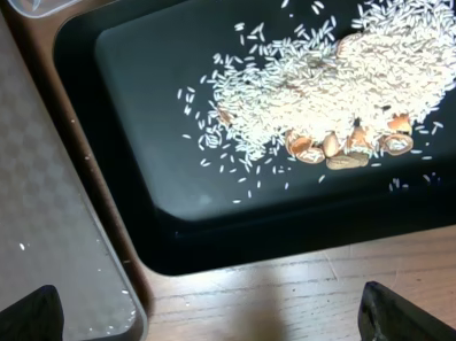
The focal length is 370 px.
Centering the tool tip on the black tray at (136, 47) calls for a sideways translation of 0.047 metres to the left.
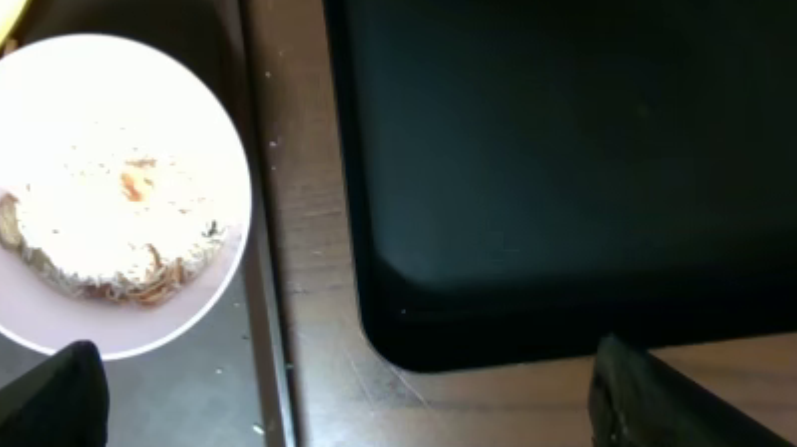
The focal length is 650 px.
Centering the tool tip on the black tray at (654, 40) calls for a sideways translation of 0.137 metres to the right.
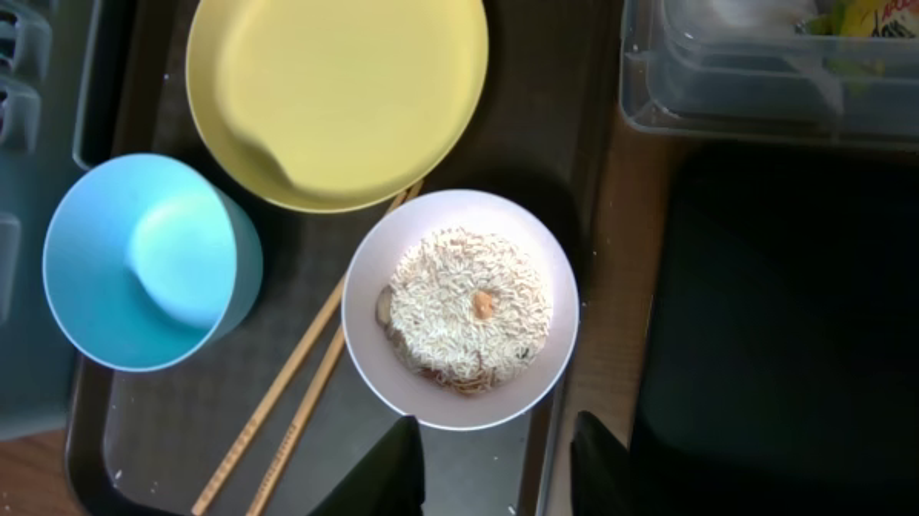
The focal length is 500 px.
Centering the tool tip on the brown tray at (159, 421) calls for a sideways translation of 0.214 metres to the left.
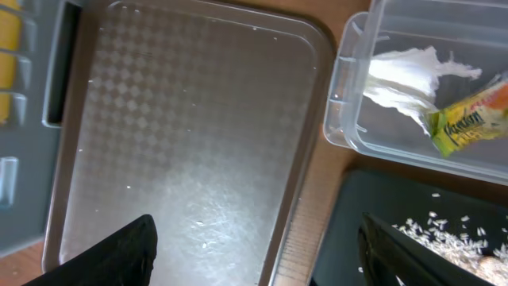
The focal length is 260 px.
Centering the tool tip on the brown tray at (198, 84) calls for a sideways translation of 0.064 metres to the left.
